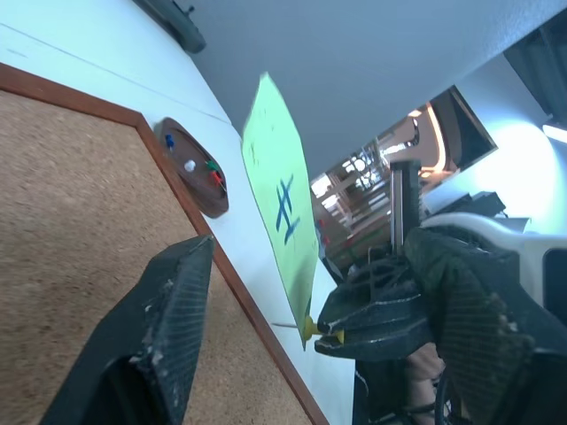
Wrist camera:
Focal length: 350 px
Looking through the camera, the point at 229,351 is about 8 inches away.
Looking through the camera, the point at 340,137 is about 34 inches away.
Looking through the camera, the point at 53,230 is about 6 inches away.
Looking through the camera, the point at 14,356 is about 4 inches away.
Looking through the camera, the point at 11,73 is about 7 inches away.
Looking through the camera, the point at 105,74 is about 12 inches away.
